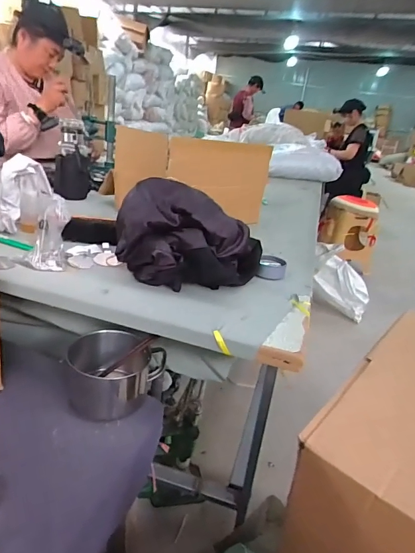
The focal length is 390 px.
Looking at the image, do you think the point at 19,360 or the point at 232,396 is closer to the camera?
the point at 19,360

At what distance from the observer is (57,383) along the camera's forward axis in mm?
675

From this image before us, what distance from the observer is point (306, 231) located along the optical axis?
1.15 m

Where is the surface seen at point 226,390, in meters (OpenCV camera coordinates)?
(0.069, 0.414, 1.409)

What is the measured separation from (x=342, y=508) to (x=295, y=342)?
209 millimetres

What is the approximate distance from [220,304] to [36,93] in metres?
1.30

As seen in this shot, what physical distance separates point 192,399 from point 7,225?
0.58m

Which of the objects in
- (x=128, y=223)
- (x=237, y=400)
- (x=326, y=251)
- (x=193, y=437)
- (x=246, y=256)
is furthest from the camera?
(x=326, y=251)

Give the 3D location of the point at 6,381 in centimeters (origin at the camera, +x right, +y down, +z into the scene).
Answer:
(-34.4, 18.0, 66.3)

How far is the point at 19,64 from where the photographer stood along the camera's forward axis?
1473 millimetres

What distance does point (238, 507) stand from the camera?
873 mm

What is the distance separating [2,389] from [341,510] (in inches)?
21.53

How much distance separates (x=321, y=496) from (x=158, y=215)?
46.5 cm

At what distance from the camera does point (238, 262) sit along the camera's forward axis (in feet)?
2.43

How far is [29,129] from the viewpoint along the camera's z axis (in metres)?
1.43

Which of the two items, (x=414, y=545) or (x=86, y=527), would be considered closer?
(x=414, y=545)

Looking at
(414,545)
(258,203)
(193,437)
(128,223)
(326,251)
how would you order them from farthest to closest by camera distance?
(326,251) > (258,203) > (193,437) > (128,223) > (414,545)

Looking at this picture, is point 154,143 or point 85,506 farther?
point 154,143

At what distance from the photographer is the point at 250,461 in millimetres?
828

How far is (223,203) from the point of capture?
964mm

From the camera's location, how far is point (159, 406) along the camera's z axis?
2.262ft

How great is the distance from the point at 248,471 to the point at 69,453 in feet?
1.45

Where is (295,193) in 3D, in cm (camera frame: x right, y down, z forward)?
(33.9, -31.8, 149.1)
